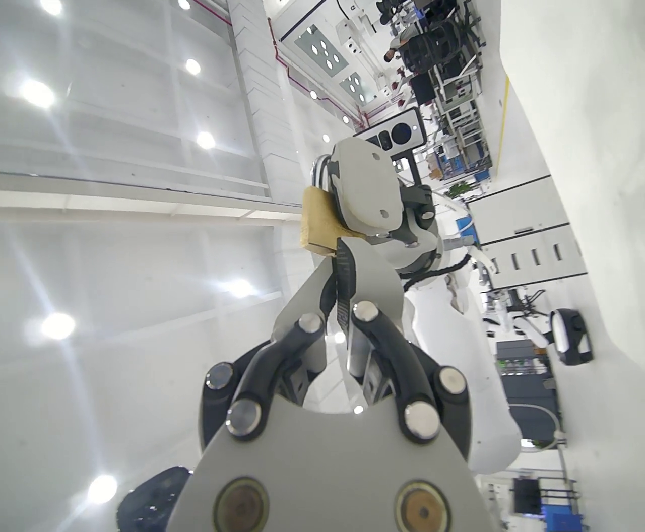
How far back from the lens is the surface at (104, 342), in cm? 254.3 centimetres
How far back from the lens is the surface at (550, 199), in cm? 175.5 centimetres
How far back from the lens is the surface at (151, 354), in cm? 286.0 centimetres
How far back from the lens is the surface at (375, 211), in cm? 13.5 centimetres
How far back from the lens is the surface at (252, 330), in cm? 399.1 centimetres
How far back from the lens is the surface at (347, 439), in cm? 6.1 centimetres
